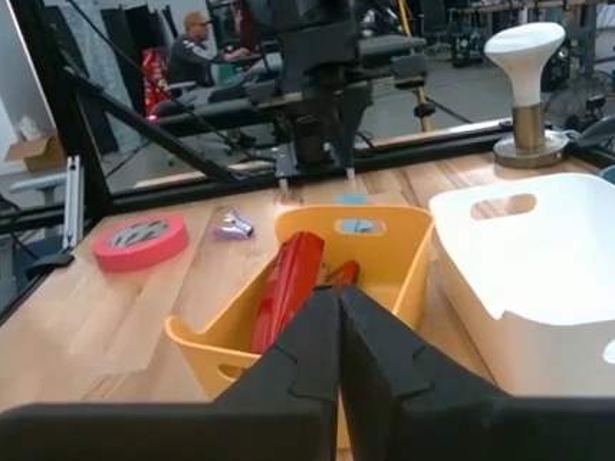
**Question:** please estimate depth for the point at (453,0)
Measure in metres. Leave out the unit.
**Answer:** 4.593

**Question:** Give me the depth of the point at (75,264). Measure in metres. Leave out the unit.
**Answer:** 0.591

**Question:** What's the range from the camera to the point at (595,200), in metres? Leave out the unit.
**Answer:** 0.376

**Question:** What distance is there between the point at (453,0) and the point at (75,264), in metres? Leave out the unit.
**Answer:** 4.938

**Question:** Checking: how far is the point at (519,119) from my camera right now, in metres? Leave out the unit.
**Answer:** 0.647

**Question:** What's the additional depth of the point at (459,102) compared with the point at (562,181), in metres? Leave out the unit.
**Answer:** 3.350

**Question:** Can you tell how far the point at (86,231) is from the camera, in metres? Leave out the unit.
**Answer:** 0.697

